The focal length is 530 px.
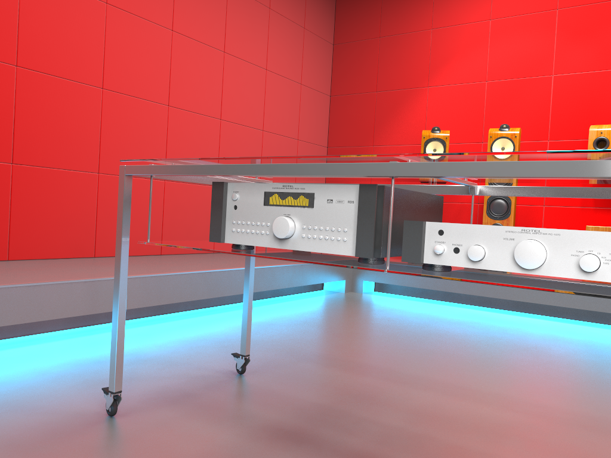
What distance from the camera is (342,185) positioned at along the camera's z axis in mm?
1060

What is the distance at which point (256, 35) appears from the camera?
13.9 ft

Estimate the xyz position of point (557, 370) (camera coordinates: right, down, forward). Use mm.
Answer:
(1023, 576, 2152)

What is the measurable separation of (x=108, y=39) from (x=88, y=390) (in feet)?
7.46

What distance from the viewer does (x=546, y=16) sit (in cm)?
407

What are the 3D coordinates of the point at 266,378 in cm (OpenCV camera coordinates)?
(-14, 52, 183)

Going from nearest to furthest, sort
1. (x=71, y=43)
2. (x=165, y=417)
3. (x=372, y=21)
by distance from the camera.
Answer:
(x=165, y=417) → (x=71, y=43) → (x=372, y=21)

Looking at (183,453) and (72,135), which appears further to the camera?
(72,135)

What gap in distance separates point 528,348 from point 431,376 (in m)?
0.81

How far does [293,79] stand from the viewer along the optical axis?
466cm

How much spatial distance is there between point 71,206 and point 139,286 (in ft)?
2.90

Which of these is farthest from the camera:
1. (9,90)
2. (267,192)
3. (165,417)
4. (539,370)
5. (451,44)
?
(451,44)

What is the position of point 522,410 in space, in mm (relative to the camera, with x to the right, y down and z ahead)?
(679, 569, 1657)

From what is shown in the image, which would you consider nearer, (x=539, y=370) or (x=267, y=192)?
(x=267, y=192)

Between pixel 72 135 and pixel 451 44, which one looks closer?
pixel 72 135

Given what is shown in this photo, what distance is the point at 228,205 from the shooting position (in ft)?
4.04

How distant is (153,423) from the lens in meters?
1.39

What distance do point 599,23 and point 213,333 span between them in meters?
3.54

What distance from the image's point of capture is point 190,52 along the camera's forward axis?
366 cm

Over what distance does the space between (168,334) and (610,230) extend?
8.87ft

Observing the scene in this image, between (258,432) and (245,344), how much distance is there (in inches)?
18.7

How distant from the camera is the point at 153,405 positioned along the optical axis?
153cm

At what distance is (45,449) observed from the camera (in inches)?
47.7
